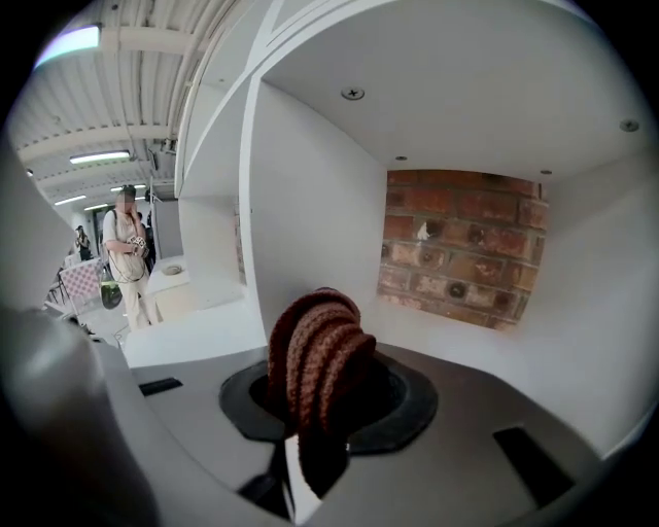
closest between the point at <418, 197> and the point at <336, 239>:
The point at <336, 239>
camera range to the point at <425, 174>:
25.9 cm
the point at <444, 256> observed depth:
27.3 cm
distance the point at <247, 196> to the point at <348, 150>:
11.3 cm
